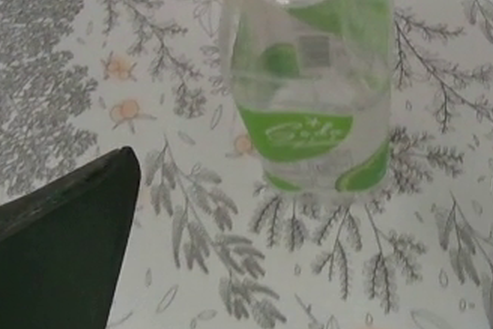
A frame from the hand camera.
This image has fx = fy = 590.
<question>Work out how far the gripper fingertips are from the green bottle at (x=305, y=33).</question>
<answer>roughly 4.6 centimeters</answer>
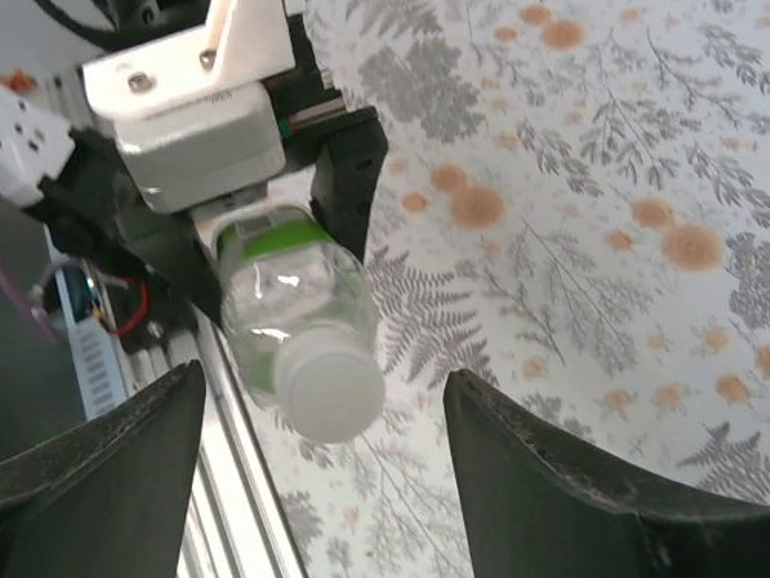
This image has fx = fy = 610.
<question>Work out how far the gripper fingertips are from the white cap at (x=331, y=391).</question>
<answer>roughly 3.2 centimeters</answer>
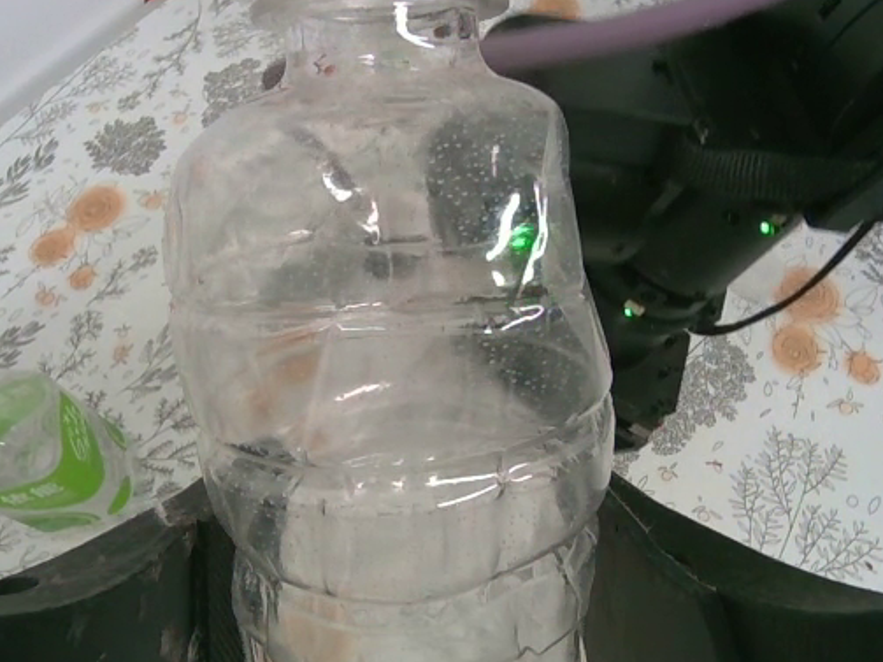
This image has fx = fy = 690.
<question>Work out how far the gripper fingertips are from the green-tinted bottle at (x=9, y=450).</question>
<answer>roughly 23.2 centimeters</answer>
